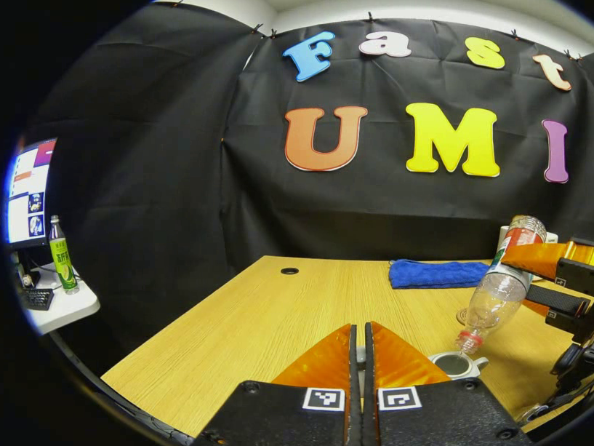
<question>Between pixel <510, 158> and pixel <340, 76>, which is at greater depth?</question>
<answer>pixel <340, 76></answer>
<question>How much distance separates the camera from pixel <275, 252> in cm? Leave out the unit.</question>
<answer>89.3</answer>
<question>What's the camera depth reading for pixel <252, 323> in cm? Leave out the unit.</question>
<answer>38.3</answer>
<question>What's the distance from my viewpoint to pixel <180, 211> in cm? Leave out the unit.</question>
<answer>76.4</answer>
<question>Give me the depth of pixel <193, 177>. (in cm) Leave out the unit.</question>
<answer>79.9</answer>
